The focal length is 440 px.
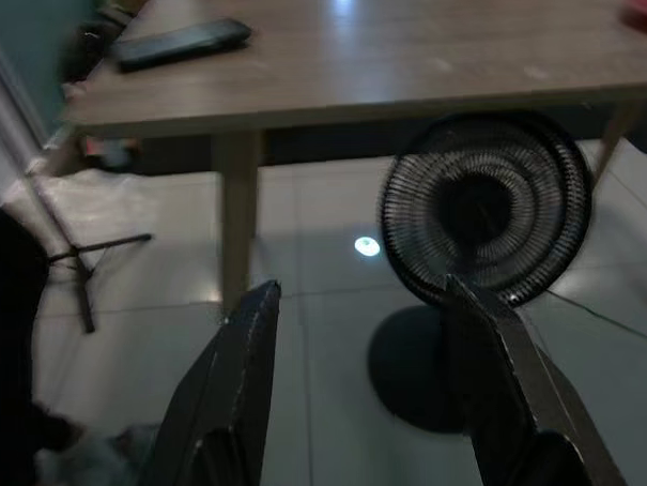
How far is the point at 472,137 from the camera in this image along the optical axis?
0.663 meters

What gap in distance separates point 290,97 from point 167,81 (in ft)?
0.459

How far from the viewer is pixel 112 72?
0.498 m

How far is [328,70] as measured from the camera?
0.507 meters

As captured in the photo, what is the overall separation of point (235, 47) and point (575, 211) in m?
0.551

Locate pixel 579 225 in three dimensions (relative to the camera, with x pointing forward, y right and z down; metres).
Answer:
(0.674, 0.394, -0.027)

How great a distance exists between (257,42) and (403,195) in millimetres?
306

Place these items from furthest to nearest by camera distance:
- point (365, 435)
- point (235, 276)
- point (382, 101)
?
point (365, 435)
point (235, 276)
point (382, 101)

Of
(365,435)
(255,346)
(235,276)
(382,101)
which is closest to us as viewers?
(255,346)

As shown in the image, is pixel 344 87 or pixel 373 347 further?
pixel 373 347

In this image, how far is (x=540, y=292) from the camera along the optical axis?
2.284ft

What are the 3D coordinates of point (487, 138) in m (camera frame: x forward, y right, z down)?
(0.664, 0.248, -0.158)

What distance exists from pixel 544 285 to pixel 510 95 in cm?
36.9

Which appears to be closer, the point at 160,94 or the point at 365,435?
the point at 160,94

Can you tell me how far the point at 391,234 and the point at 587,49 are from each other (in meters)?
0.348

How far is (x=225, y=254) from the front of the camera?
587 mm

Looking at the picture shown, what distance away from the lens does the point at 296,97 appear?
448 millimetres

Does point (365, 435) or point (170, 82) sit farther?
point (365, 435)

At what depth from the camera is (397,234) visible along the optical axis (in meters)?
0.694

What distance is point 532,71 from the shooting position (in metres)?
0.480

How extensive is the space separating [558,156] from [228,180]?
0.498m

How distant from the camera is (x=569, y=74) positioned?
0.468 metres

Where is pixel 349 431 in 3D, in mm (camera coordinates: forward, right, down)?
(873, 51, 372)
